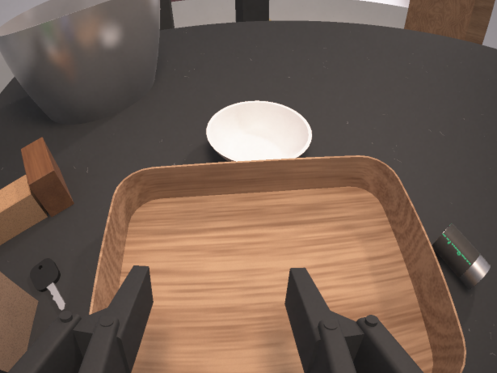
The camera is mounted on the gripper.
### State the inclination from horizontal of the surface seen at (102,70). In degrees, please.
79 deg

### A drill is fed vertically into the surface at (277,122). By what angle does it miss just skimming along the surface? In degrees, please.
42 deg

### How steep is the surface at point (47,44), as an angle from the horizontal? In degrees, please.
85 deg

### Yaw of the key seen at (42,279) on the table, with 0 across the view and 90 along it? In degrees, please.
42 deg

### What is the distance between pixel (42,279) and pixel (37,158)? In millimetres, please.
105 millimetres

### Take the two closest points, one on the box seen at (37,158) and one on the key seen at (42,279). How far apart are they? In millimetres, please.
46 millimetres

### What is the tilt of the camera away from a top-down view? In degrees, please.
42 deg

